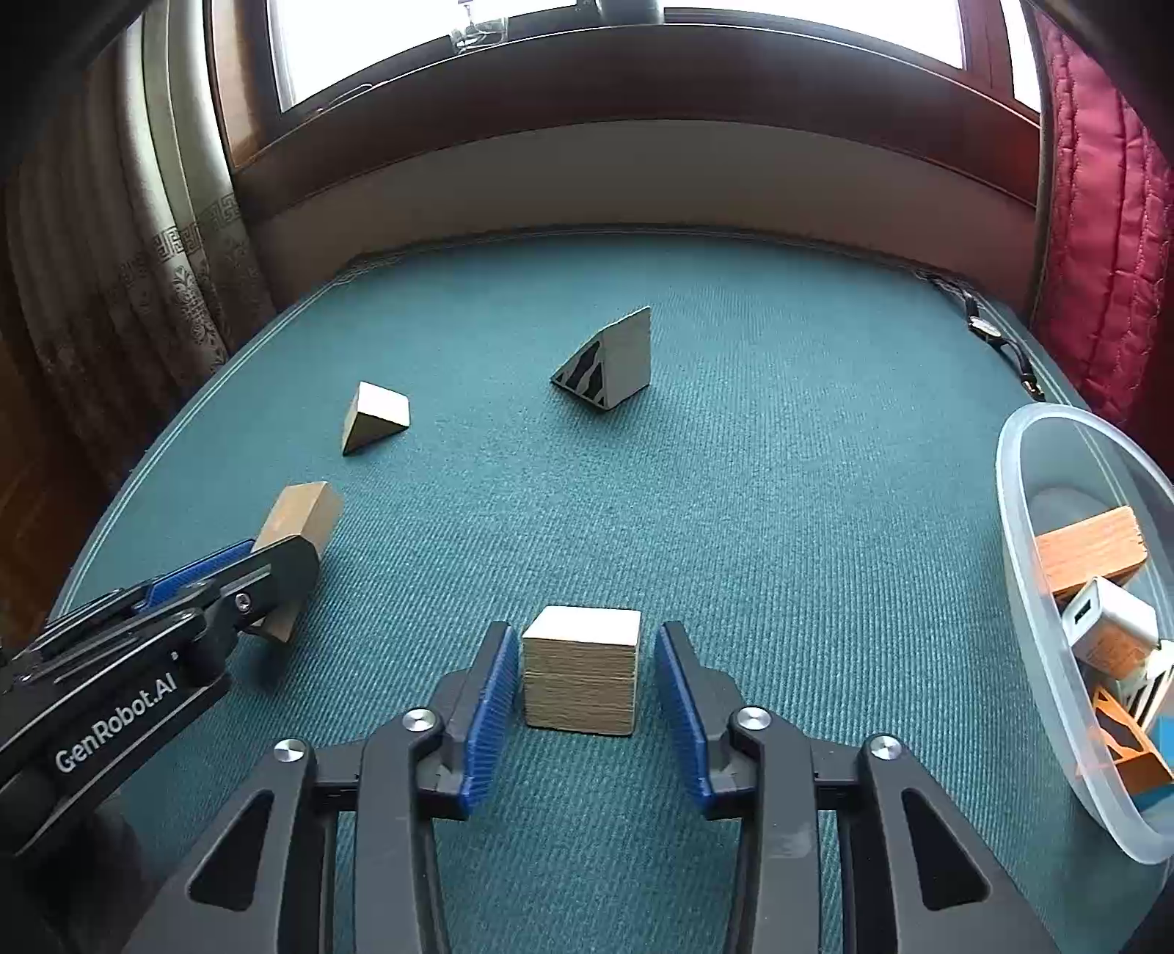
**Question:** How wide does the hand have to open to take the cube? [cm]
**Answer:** 3.0

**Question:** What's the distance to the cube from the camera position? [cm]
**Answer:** 11.1

